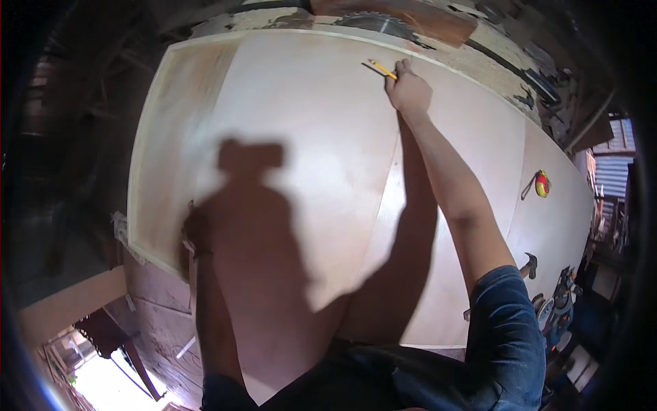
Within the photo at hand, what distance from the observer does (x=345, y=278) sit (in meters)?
0.479

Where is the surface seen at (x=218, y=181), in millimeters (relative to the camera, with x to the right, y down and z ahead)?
(-256, -76, 477)

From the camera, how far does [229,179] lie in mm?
479

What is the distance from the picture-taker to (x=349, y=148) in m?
0.447

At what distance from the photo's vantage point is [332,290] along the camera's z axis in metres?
0.482

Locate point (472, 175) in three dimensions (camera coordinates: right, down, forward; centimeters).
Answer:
(25.0, -5.9, 27.8)

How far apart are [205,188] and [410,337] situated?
699 mm

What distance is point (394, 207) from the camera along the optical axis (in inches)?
17.75

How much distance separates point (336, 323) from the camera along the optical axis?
50.3 centimetres

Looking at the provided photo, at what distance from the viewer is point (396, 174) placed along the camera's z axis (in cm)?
44.2

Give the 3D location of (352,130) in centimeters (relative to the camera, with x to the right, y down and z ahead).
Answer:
(6.9, -17.9, 44.1)

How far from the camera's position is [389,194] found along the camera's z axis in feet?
1.469

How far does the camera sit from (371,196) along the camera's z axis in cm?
45.4
